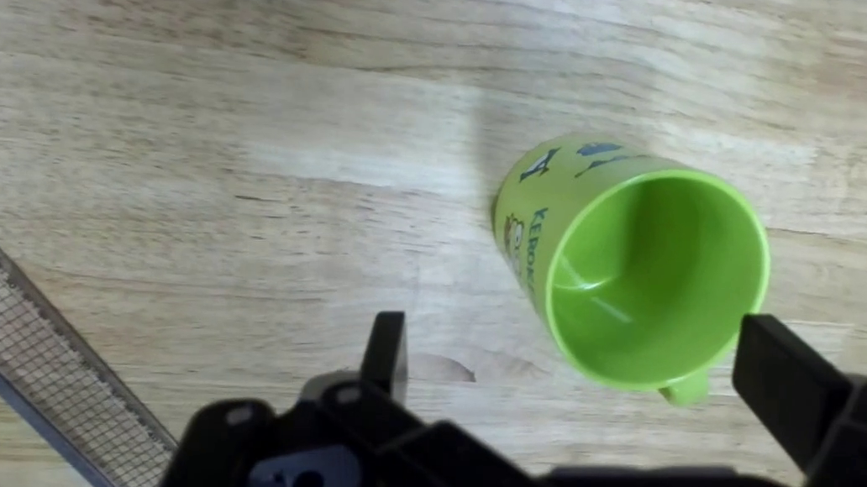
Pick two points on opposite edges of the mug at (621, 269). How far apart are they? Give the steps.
Real size: about 8.3 cm
Opposite edges: (583, 372), (663, 158)
Size in the image = sqrt((663 - 583)^2 + (372 - 158)^2) = 228 px
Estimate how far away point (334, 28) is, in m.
0.265
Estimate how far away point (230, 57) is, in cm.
26.3
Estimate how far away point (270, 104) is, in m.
0.271
